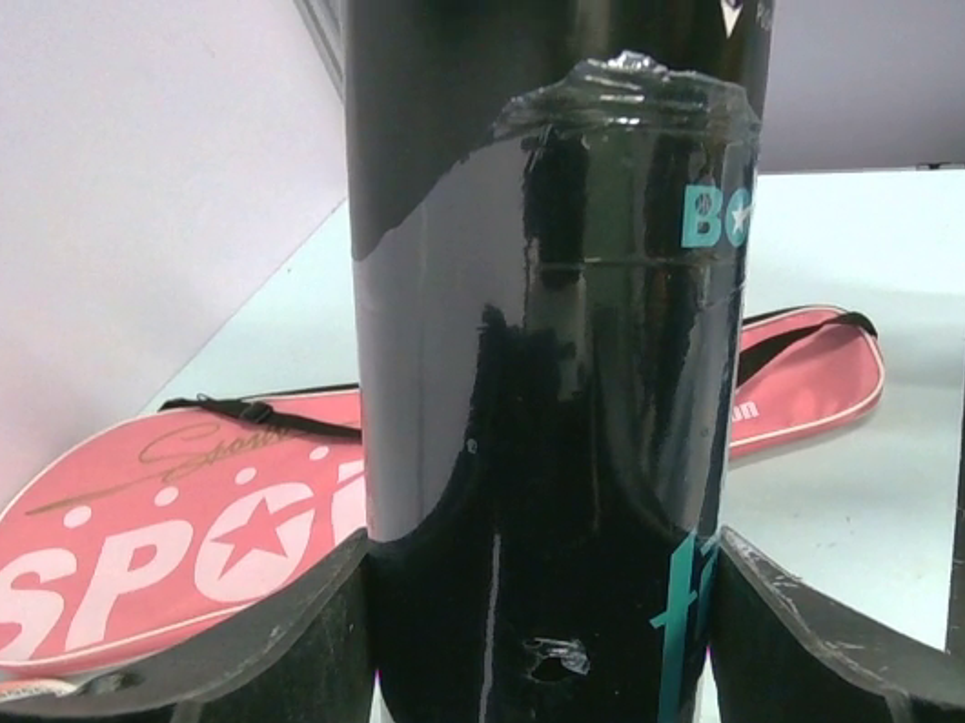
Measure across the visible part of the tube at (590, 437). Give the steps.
Actual size ≈ 5.6 cm
Edge pixels: (365, 437), (727, 437)
Apparent size = 727 − 365 = 362 px
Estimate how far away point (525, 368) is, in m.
0.092
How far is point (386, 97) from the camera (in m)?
0.087
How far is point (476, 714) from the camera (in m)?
0.114
